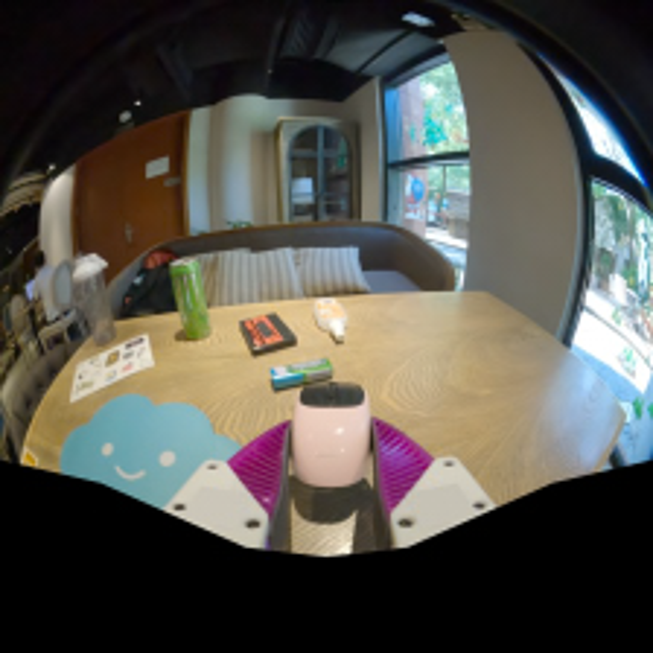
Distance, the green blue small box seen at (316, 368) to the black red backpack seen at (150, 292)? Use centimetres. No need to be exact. about 122 centimetres
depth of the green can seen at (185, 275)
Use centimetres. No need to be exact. about 40 centimetres
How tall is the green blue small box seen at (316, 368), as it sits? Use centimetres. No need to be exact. about 2 centimetres
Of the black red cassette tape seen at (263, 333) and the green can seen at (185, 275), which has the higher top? the green can
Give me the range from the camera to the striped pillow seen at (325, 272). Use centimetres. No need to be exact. about 125 centimetres
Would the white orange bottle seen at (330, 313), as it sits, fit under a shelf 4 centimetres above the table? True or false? true
